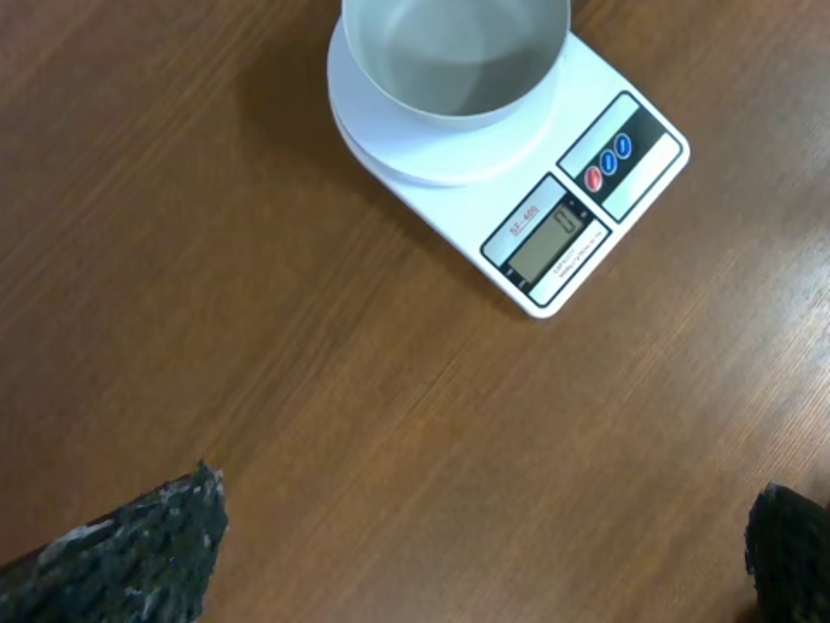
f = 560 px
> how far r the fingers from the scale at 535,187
11.0 inches.
